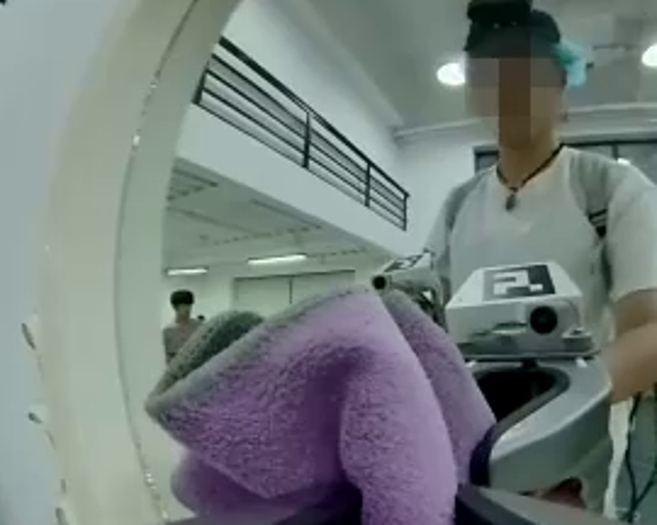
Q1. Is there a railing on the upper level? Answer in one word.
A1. Yes

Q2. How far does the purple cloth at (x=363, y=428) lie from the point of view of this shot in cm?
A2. 10 cm

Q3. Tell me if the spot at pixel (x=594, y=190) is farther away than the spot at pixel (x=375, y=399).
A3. yes

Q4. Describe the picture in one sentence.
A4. A fuzzy purple cloth with a grey edge is in the foreground beside a gripper-like device, with a person in a light short-sleeved shirt standing behind it in a bright indoor space.

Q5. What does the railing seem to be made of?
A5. It seems to be made of dark metal.

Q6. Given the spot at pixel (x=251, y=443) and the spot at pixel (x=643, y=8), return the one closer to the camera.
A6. the spot at pixel (x=251, y=443)

